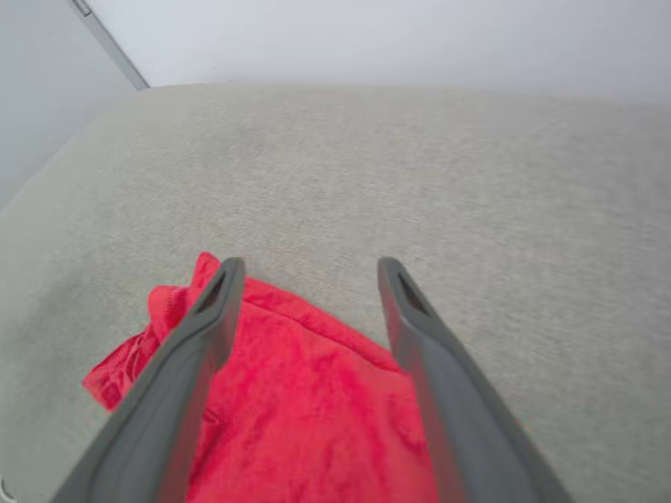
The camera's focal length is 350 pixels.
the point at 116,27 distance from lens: 70.5cm
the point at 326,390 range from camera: 18.9cm
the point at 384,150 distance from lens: 31.3cm
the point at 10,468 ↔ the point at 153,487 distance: 31.9cm
